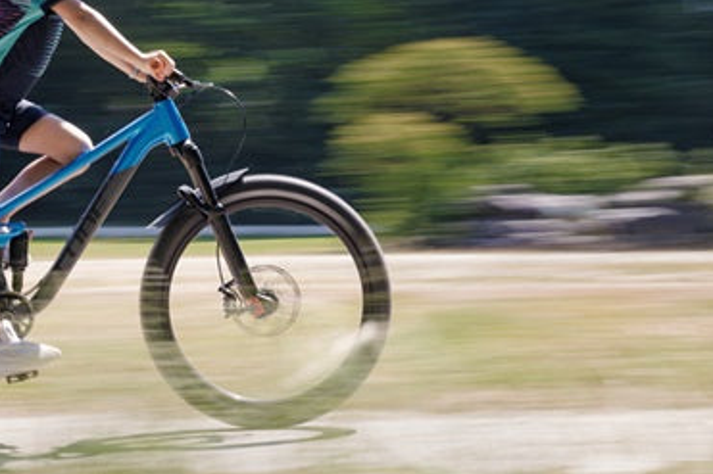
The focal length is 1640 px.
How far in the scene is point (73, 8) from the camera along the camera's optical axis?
4.75 metres

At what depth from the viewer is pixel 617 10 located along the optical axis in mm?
23604

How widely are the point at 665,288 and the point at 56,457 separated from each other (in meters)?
4.87

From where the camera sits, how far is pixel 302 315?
16.8 ft

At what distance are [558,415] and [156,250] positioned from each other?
1.38 m

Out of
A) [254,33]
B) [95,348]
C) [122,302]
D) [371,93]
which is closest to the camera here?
[95,348]

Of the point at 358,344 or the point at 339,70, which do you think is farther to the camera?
the point at 339,70

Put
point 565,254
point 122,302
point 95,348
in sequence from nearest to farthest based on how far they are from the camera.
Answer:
point 95,348 < point 122,302 < point 565,254

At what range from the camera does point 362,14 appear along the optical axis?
22.4 meters

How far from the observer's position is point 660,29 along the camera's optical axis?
941 inches

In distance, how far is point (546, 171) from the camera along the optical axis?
14.0m

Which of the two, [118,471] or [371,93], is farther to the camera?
[371,93]

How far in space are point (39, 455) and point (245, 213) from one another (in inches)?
40.4

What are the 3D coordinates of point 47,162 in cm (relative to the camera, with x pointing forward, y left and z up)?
(503, 96, 23)

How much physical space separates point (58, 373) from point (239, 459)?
153cm

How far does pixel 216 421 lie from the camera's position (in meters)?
5.22

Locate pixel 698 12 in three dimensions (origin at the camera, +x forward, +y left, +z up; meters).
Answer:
(24.43, -5.08, 3.34)

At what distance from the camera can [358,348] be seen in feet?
17.1

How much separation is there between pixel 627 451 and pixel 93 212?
1.77 m

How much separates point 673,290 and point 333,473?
461cm

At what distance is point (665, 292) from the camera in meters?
8.66

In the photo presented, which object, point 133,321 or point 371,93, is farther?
point 371,93

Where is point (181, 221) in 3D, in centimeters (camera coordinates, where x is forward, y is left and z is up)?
(511, 55, 5)
